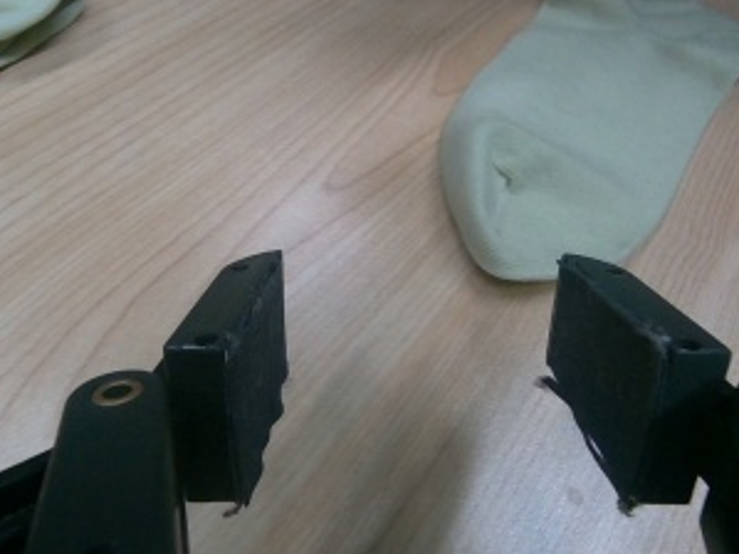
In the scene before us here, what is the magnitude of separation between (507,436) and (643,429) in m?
0.053

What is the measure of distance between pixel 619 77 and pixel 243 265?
6.98 inches

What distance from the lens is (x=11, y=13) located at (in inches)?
6.39

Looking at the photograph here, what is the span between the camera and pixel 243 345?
7.3 centimetres

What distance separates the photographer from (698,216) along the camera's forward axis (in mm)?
169

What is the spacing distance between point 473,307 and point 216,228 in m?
0.071

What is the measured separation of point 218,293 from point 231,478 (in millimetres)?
27

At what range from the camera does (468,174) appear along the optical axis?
15.9 centimetres

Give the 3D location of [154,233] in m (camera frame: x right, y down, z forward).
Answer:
(-0.056, -0.011, 0.140)

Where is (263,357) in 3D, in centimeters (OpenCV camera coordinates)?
(-1.6, 1.2, 8.2)

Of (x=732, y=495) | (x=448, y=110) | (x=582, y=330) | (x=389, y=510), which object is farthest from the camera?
(x=448, y=110)

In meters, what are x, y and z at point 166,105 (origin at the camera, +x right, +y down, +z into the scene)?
(-0.063, -0.053, 0.167)

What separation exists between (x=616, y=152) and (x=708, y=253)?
4.4cm

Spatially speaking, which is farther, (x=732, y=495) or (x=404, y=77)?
(x=404, y=77)

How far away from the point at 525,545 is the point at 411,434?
32 millimetres

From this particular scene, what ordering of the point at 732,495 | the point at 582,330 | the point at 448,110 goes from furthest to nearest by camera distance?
the point at 448,110 → the point at 582,330 → the point at 732,495

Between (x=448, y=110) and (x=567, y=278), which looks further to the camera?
(x=448, y=110)

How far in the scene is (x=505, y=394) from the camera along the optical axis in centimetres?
12.8

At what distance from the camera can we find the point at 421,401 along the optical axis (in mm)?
125

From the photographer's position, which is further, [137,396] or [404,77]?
[404,77]

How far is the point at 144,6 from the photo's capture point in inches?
7.56

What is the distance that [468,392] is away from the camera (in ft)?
0.418

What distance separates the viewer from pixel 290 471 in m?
0.113
